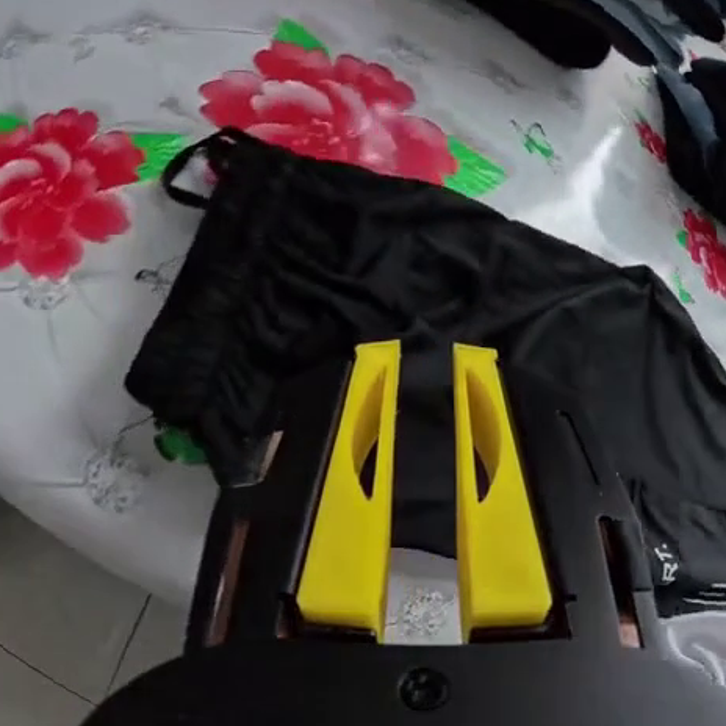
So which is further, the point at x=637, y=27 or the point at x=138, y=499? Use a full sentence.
Depth comparison of the point at x=637, y=27 and the point at x=138, y=499: the farther is the point at x=637, y=27.
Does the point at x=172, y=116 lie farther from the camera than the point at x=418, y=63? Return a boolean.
False
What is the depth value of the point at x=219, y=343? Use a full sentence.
In this image, the depth of the point at x=219, y=343 is roughly 9.4 inches.
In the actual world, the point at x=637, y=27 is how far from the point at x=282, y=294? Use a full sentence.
The distance from the point at x=637, y=27 to the point at x=282, y=294 is 22.5 inches.
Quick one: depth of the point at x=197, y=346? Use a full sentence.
From where the picture was taken, the point at x=197, y=346 is about 9.1 inches away.
